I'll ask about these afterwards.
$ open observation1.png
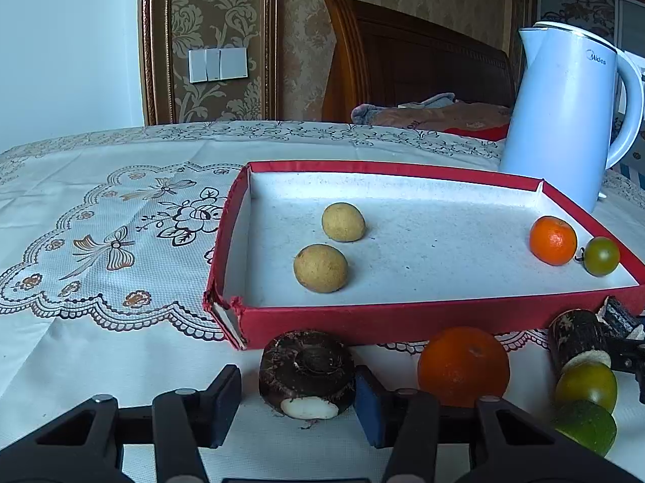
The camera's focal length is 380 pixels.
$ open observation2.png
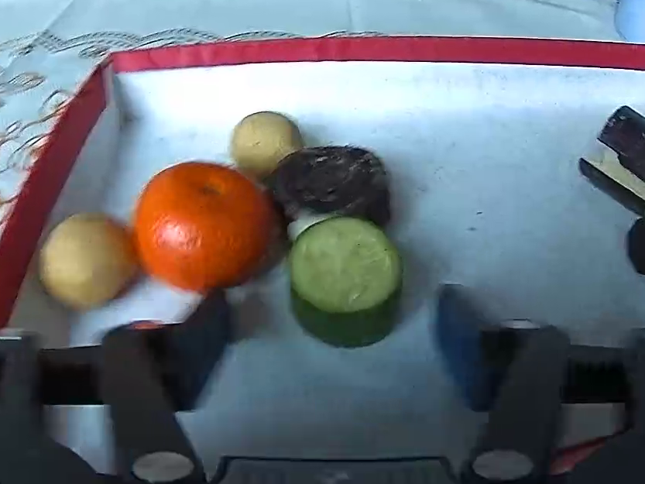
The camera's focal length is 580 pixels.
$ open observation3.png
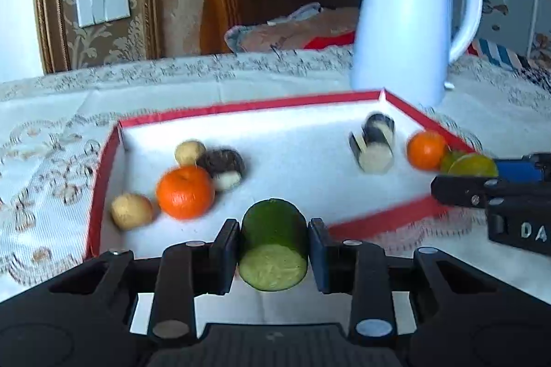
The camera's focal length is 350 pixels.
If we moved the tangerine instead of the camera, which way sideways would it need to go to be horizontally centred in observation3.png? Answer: Right.
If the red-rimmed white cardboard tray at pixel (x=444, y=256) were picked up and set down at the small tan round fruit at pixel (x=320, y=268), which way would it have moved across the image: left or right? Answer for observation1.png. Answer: Left.
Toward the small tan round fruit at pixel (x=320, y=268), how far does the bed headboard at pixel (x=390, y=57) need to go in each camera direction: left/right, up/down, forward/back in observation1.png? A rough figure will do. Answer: Left: 34 cm / down: 82 cm / back: 97 cm.
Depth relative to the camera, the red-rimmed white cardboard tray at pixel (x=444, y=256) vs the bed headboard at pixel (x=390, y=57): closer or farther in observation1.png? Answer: Closer.
